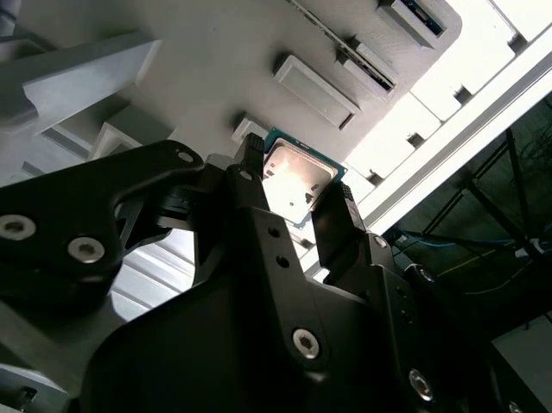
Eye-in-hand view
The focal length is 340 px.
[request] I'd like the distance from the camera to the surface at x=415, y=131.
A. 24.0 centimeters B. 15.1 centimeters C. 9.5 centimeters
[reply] A. 24.0 centimeters
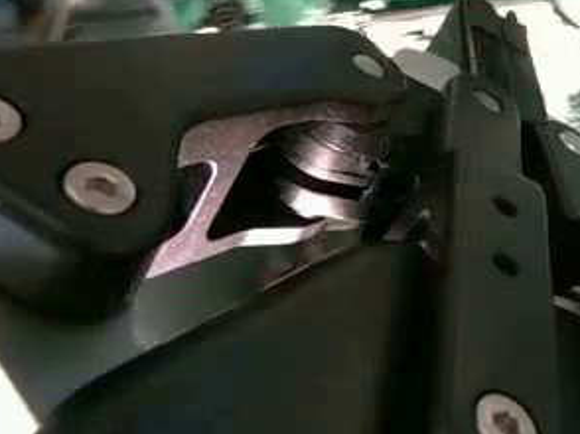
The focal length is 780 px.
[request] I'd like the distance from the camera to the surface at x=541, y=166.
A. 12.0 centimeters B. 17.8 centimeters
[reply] A. 12.0 centimeters
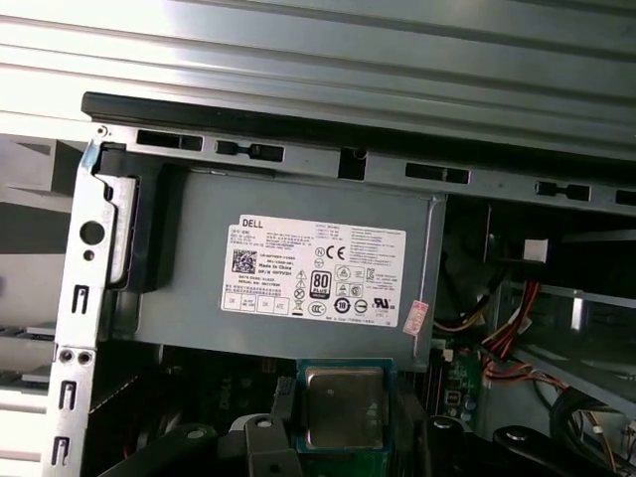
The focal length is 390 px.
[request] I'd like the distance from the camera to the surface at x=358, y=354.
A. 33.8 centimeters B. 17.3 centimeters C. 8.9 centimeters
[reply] B. 17.3 centimeters
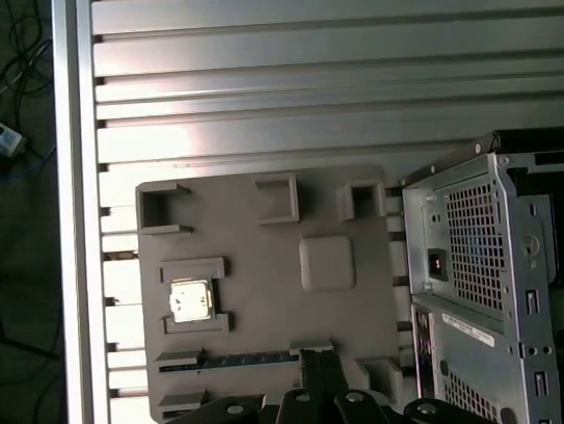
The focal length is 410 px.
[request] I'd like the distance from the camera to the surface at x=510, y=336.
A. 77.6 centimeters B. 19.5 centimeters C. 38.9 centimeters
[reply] B. 19.5 centimeters
